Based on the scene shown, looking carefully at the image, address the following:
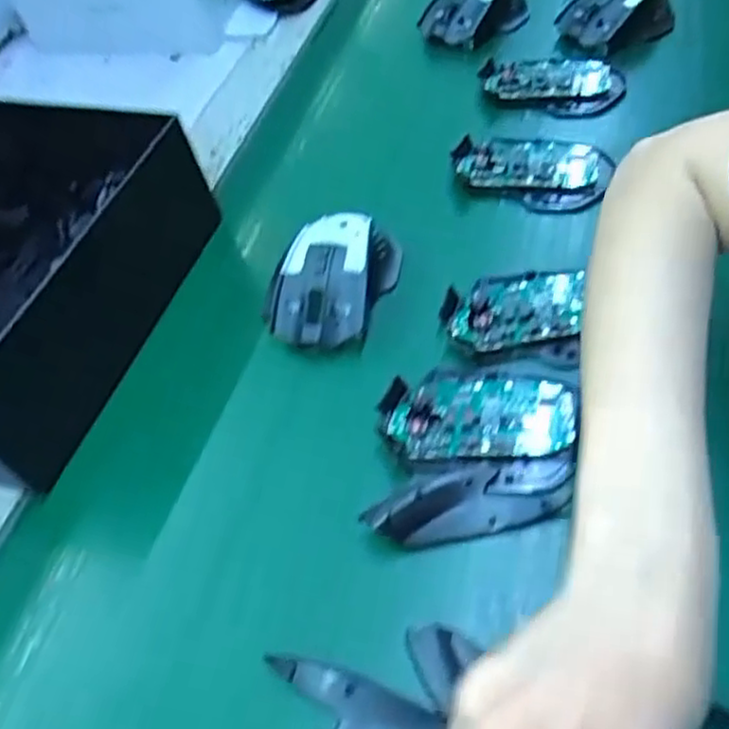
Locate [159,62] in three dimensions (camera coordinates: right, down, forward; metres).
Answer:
(-0.186, -0.285, 0.672)

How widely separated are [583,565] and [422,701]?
118 millimetres

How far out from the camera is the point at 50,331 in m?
0.476

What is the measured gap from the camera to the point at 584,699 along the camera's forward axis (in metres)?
0.200

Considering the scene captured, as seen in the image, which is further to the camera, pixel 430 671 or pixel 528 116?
pixel 528 116

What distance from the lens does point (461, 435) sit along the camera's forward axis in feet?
1.210

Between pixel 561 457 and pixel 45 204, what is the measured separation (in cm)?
40.4

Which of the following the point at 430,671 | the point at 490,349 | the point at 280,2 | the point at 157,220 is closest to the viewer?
the point at 430,671

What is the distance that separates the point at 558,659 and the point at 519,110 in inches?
17.93

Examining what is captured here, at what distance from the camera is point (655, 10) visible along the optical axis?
1.837ft

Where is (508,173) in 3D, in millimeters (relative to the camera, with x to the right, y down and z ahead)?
(105, -136, 480)

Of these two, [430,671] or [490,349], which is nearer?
[430,671]

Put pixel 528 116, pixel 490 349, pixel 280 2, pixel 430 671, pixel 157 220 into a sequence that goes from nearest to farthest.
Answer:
pixel 430 671 → pixel 490 349 → pixel 157 220 → pixel 528 116 → pixel 280 2

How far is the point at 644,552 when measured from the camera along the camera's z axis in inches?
8.87

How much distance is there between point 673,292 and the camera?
274 mm

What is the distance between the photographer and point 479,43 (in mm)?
600

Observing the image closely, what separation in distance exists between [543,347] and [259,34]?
17.67 inches

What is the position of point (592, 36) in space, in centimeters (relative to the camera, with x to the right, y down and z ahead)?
(19.4, -27.7, 55.9)

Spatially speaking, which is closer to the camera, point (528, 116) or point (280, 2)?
point (528, 116)

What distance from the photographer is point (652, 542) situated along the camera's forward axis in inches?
8.92

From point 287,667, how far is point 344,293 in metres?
0.206

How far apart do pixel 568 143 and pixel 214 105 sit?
11.34 inches

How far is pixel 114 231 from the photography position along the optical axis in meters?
0.478
